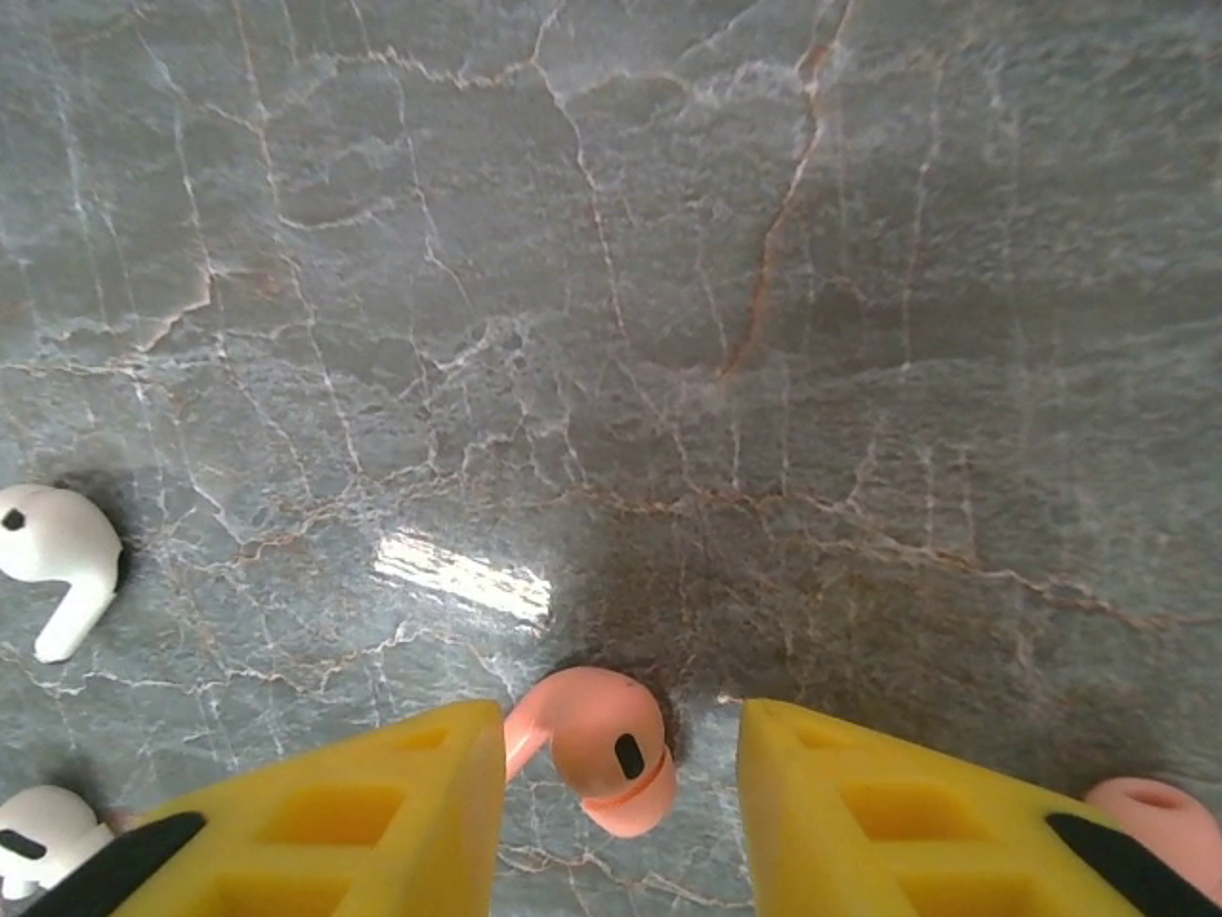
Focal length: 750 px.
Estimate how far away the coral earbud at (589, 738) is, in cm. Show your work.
Actual size ≈ 2.4 cm
Opposite edges: (518, 701), (677, 785)
Size in pixels = √((677 − 518)² + (785 − 701)²) = 180 px
Distance = focal length × actual size / size in pixels = 750 × 2.4 / 180 = 10.0 cm
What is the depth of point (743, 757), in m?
0.09
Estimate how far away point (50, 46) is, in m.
0.11
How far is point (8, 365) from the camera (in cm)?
12.4
